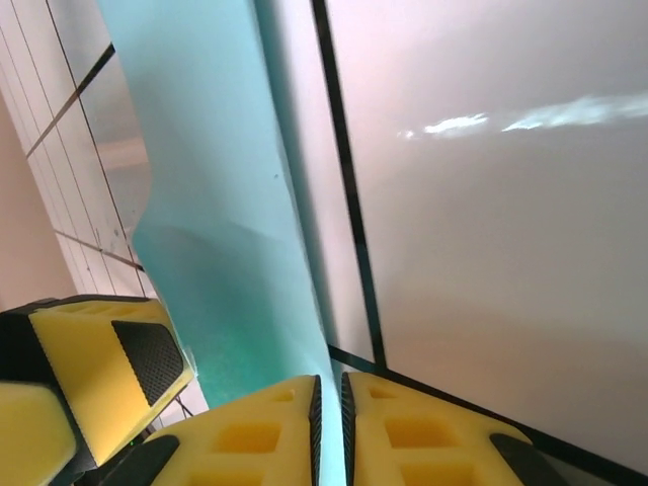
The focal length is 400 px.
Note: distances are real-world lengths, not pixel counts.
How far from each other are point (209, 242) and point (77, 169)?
0.21 metres

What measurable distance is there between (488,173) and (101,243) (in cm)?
31.4

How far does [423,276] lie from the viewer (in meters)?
0.07

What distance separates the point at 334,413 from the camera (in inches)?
4.04

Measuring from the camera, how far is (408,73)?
6.0 cm

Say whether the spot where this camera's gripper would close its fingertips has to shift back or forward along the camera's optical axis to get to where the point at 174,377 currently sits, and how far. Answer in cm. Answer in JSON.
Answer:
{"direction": "forward", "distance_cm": 2.6}

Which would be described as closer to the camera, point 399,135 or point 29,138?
point 399,135

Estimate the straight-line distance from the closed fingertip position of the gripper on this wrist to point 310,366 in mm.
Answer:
14

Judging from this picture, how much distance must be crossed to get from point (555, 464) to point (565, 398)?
0.01 meters

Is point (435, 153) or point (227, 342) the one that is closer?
point (435, 153)

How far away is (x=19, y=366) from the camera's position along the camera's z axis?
5.50 inches

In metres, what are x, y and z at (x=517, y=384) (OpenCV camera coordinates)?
(0.031, 0.022, 0.063)

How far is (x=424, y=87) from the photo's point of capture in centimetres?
5.9

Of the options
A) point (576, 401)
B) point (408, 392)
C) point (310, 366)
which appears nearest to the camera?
point (576, 401)

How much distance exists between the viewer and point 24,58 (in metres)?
0.30

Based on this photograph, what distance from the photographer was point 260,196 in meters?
0.10

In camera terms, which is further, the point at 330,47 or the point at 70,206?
the point at 70,206

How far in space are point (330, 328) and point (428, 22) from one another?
2.70 inches

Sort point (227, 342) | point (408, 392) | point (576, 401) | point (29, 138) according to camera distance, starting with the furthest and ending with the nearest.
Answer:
point (29, 138), point (227, 342), point (408, 392), point (576, 401)

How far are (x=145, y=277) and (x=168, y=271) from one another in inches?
3.53

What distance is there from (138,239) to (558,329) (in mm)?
157

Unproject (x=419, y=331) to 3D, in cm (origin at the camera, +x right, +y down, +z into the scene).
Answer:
(1.8, 1.6, 7.6)

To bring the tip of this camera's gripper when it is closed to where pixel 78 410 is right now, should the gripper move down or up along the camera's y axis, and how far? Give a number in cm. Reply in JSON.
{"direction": "down", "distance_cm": 2.0}

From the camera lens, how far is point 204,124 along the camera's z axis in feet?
0.37

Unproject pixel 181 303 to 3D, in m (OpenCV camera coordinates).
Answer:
(-0.053, 0.021, 0.150)

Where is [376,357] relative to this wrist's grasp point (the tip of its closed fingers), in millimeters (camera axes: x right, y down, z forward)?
(10, -10, -4)

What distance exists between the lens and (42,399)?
82mm
